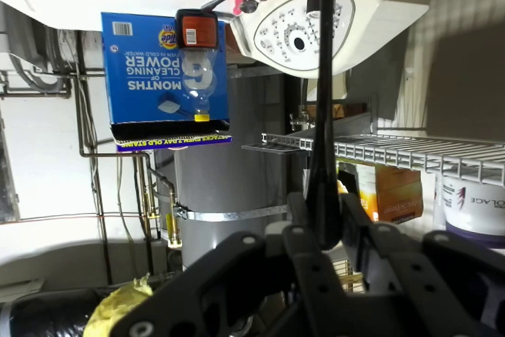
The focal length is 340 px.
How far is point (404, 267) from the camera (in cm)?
9.7
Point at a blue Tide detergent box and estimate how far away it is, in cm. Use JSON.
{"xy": [165, 80], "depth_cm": 85.2}
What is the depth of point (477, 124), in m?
0.727
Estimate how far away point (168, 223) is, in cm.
166.9
